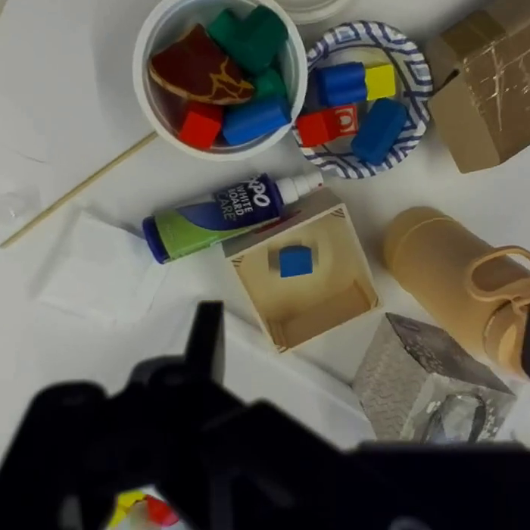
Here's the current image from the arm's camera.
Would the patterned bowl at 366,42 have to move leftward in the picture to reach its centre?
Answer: Yes.
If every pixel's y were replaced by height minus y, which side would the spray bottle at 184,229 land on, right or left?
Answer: Left.
